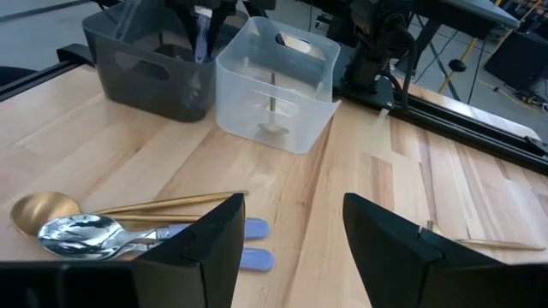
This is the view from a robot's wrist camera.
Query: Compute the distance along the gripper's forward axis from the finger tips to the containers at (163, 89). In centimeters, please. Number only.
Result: 21.6
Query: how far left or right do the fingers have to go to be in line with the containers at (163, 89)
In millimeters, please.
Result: left: 132
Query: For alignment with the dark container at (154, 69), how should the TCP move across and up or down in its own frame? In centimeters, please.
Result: left: 13.5 and up: 3.9
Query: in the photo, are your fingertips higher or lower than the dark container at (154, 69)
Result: lower
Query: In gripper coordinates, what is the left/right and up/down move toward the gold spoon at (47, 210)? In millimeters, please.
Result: left: 177 and down: 53
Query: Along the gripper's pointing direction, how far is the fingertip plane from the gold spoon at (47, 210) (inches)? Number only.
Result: 3.1
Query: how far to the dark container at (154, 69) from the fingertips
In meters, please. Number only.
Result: 0.251
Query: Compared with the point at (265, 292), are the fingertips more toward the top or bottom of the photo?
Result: top
